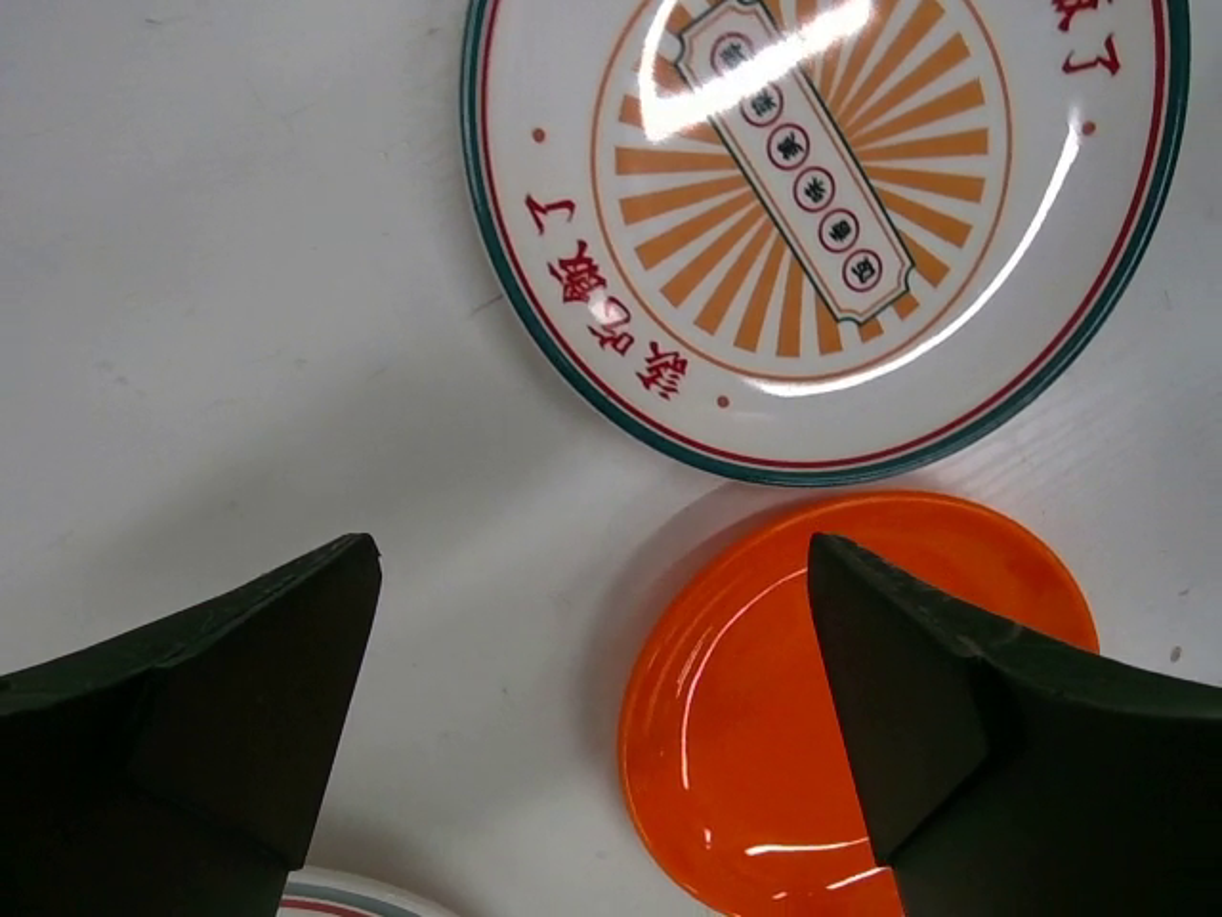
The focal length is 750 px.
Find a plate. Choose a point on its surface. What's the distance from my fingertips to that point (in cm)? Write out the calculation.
Where the fingertips would meet: at (587, 550), depth ≈ 14.9 cm
Plate: at (808, 237), depth ≈ 19.6 cm
Ahead = object depth − fingertip depth = 19.6 − 14.9 = 4.7 cm
Right of the fingertips ≈ 5.6 cm
Down from the fingertips ≈ -7.7 cm
Distance = √(ahead² + right² + down²) = √(4.7² + 5.6² + (-7.7)²) = 10.6 cm
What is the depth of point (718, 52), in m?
0.183
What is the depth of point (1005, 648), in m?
0.086
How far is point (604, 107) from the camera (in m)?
0.183
